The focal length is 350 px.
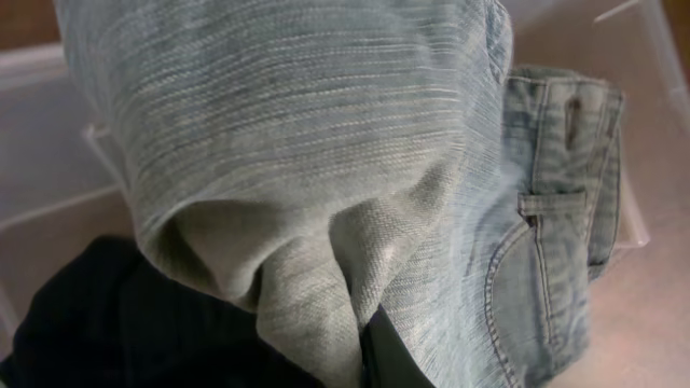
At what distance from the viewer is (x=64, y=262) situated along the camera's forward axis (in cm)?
19.4

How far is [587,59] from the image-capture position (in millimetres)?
385

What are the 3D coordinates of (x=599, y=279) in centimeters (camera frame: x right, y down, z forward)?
(26.6, 8.9, 36.3)

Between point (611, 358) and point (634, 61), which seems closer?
point (611, 358)

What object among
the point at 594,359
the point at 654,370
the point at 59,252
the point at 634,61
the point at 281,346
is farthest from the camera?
the point at 634,61

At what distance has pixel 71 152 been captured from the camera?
20.2 centimetres

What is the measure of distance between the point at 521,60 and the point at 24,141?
0.40m

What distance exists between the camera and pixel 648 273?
39.4 centimetres

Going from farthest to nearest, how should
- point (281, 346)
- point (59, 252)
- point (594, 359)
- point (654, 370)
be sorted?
point (654, 370), point (594, 359), point (59, 252), point (281, 346)

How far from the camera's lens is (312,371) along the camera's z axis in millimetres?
64

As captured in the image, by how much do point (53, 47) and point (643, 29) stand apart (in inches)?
23.63

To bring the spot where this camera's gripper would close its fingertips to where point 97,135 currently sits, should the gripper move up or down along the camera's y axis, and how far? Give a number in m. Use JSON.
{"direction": "up", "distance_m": 0.069}

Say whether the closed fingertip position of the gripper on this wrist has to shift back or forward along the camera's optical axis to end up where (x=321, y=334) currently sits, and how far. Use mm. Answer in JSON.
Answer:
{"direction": "back", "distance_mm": 26}

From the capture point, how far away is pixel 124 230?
0.676 feet

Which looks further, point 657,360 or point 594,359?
point 657,360

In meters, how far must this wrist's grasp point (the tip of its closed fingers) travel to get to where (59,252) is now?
0.19

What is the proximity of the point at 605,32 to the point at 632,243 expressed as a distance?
9.57 inches

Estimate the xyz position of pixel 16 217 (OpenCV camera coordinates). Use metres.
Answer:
(-0.181, 0.012, 0.190)

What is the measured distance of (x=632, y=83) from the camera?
0.41 meters

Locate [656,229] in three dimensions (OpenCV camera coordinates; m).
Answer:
(0.364, 0.040, 0.406)

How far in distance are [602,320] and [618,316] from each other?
0.03 meters

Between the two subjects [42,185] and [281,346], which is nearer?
[281,346]

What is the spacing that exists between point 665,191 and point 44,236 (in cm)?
60.1

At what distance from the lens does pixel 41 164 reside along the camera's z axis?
19.6cm

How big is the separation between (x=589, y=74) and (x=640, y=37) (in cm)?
12.3

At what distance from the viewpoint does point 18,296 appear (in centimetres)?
18.6

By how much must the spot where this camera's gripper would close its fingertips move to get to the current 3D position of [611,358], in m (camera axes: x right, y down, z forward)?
(0.277, 0.136, 0.264)
